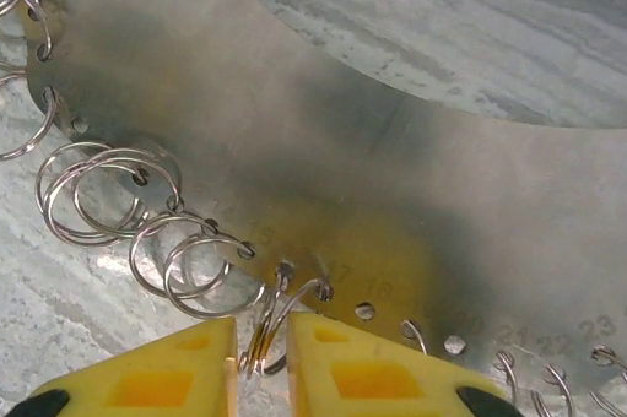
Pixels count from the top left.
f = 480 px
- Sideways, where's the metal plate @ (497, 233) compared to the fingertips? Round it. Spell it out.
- right by five centimetres
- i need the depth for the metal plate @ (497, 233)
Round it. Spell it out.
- ten centimetres
